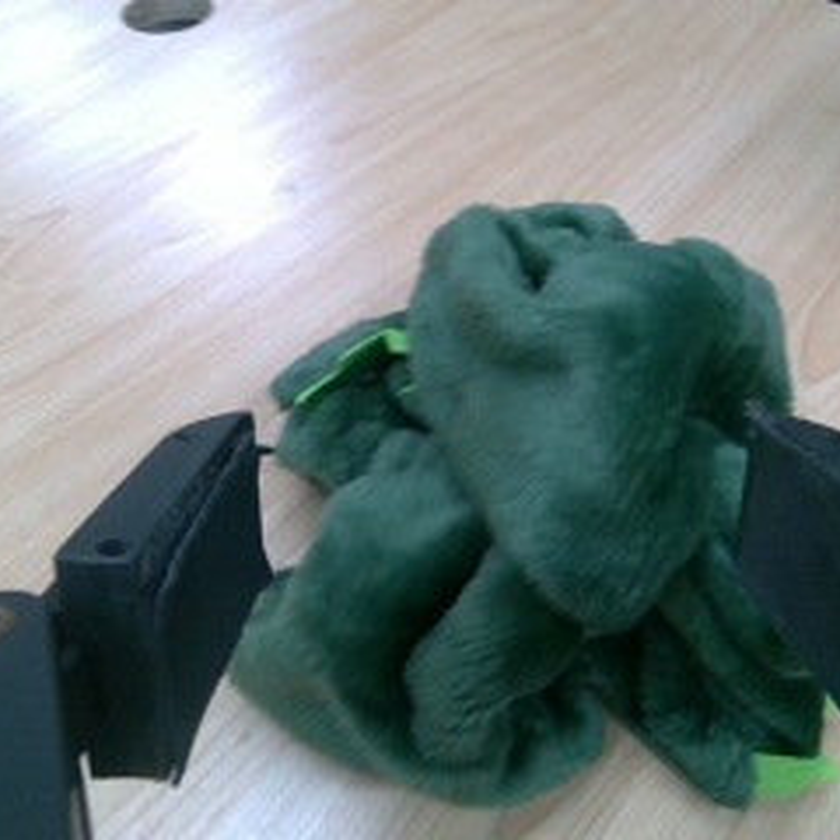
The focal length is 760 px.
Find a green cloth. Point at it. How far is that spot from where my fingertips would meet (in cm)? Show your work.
Where the fingertips would meet: at (485, 470), depth ≈ 11.4 cm
Green cloth: at (509, 603), depth ≈ 14.3 cm
Ahead = object depth - fingertip depth = 14.3 - 11.4 = 2.9 cm
Right of the fingertips ≈ 0.7 cm
Down from the fingertips ≈ 2.7 cm
Distance = √(ahead² + right² + down²) = √(2.9² + 0.7² + 2.7²) = 4.0 cm
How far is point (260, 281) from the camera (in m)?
0.290
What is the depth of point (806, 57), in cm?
38.2
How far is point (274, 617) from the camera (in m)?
0.176
